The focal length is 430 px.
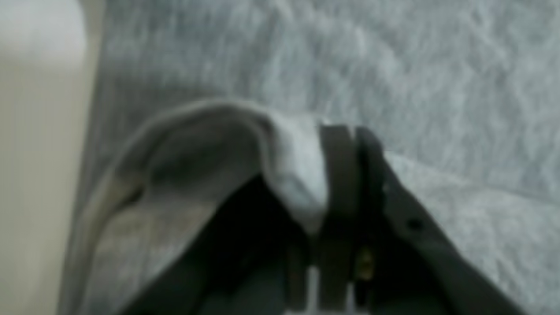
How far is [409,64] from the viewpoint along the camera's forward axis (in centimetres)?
16.7

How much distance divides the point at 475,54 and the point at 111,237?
154mm

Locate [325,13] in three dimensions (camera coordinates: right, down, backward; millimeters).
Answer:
(18, -53, -162)

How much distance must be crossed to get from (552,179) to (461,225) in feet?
0.219

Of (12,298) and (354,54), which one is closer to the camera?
(12,298)

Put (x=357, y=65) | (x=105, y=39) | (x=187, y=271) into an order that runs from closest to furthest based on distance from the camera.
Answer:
(x=187, y=271)
(x=105, y=39)
(x=357, y=65)

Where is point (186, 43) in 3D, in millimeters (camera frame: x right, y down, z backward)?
(-30, -36, -145)

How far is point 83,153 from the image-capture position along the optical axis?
0.130 m

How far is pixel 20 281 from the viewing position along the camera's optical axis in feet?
0.389

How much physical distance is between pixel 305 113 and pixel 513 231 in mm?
89

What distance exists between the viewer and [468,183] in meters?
0.162

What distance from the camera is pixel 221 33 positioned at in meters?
0.149

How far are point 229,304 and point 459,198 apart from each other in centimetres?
10.7

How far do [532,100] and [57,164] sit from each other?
0.184 metres

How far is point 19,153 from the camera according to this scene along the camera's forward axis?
0.126m

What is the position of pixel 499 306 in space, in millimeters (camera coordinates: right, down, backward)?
(35, 23, -63)

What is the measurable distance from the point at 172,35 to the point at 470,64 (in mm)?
118

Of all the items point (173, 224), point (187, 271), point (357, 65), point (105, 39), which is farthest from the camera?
point (357, 65)

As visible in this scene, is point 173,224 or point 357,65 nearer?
point 173,224

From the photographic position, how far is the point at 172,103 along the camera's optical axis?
140 millimetres

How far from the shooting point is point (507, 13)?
0.609 ft

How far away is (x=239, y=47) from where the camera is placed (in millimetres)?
150

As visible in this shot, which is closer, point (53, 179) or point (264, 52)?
point (53, 179)
